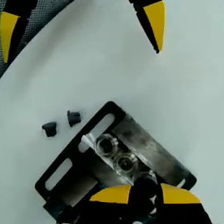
Query: Compute the norm of the vector from the dark vise at pixel (x=69, y=176) to the dark rubber stopper at pixel (x=145, y=182). Give it in centimeters. Just the number.
Result: 10.7
Query: Depth reading at the spot at (x=83, y=2)? Give it in centimeters. Just the number.
Result: 22.9
Query: I need to know which of the dark vise at pixel (x=69, y=176) and the dark rubber stopper at pixel (x=145, y=182) is farther from the camera.
Result: dark vise
Query: Calculate the distance from the spot at (x=170, y=41) to the spot at (x=211, y=189). Give it in centimeters. Just the number.
Result: 19.9
Query: Is the gap between the camera and the spot at (x=114, y=111) smaller than 40 cm?
Result: yep
